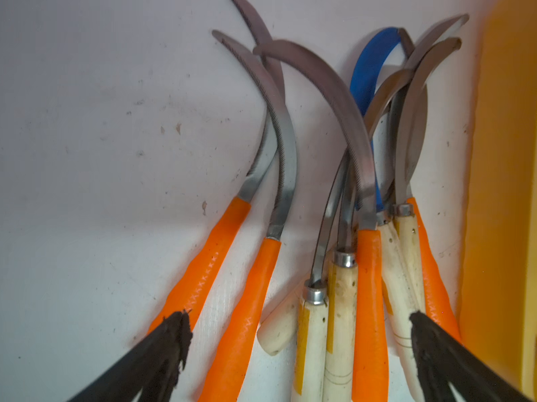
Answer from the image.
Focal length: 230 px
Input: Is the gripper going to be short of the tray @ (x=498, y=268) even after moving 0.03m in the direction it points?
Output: yep
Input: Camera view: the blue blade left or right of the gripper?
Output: right
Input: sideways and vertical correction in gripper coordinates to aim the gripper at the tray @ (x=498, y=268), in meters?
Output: right 0.151; down 0.030
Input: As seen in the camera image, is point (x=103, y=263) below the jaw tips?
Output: nope
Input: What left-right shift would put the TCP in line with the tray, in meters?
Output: right 0.151
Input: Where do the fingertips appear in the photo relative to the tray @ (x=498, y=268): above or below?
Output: below
